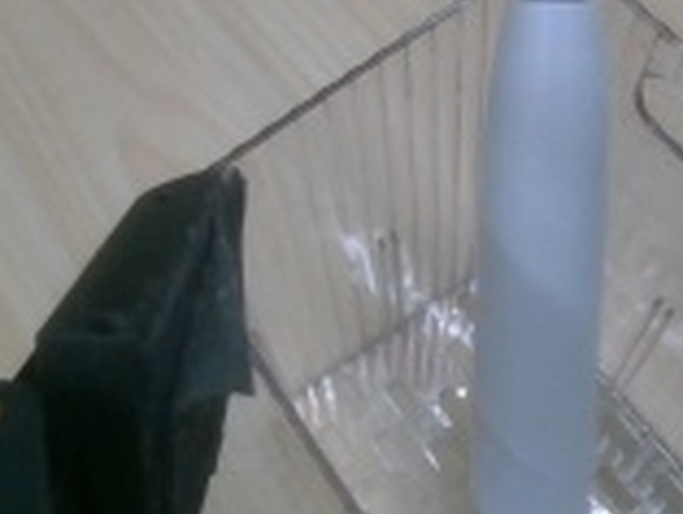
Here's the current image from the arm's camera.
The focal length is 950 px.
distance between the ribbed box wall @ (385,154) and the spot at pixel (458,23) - 3.3 centimeters.
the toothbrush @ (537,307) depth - 16.4 centimeters.
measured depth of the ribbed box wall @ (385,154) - 19.5 centimeters.
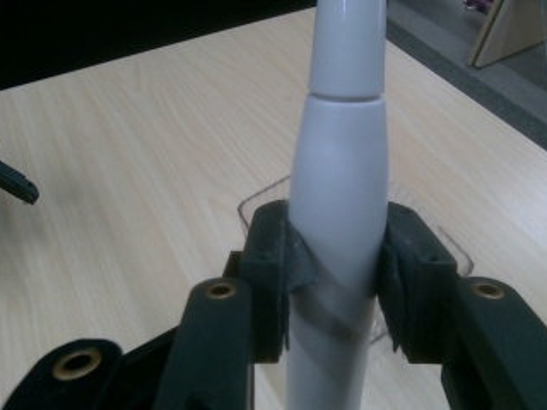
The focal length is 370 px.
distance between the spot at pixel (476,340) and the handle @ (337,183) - 4.0 centimeters.
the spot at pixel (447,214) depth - 35.1 centimeters.
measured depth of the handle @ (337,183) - 8.0 centimeters.
